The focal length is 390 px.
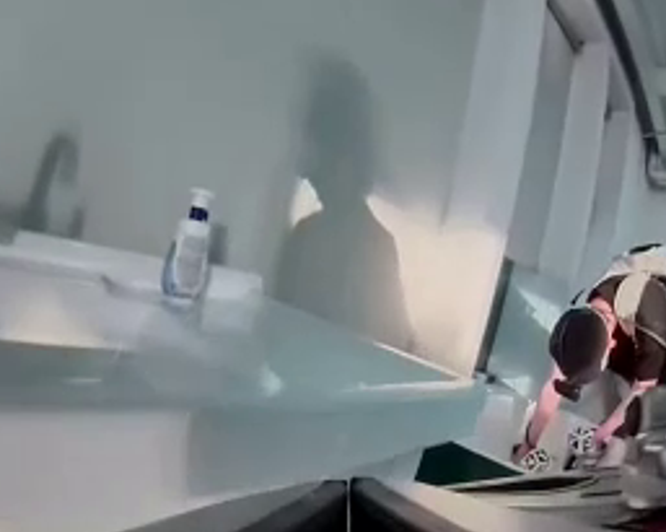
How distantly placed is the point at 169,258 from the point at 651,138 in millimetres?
3840

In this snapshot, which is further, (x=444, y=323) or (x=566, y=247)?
(x=566, y=247)

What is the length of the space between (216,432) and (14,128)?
69.5cm

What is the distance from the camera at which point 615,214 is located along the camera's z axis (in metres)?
2.324

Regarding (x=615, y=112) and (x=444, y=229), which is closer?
(x=444, y=229)

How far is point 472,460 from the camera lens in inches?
18.35

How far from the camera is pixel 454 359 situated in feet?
4.172

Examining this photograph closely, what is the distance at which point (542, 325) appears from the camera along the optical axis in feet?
6.282

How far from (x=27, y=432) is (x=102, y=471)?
1.49 inches

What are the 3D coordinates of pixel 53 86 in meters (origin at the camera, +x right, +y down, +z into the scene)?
(-0.490, -0.323, 0.586)

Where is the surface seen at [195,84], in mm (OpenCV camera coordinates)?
(-280, -374, 754)

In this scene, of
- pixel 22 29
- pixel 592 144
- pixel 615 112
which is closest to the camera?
pixel 22 29

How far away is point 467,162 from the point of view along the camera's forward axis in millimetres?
1341

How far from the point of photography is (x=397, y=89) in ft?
3.699

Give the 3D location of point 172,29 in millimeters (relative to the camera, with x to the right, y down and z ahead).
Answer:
(-320, -476, 704)

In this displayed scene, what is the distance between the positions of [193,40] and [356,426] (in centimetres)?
81.1

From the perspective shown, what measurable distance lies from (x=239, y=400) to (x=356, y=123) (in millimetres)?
977

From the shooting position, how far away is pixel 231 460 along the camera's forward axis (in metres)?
0.185

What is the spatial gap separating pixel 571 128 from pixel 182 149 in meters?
2.083

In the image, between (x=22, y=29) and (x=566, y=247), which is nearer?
(x=22, y=29)

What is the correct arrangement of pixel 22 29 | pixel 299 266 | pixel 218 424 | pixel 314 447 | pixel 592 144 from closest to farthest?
pixel 218 424
pixel 314 447
pixel 22 29
pixel 299 266
pixel 592 144

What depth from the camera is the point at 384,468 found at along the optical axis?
310 mm

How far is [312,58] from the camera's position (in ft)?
3.031
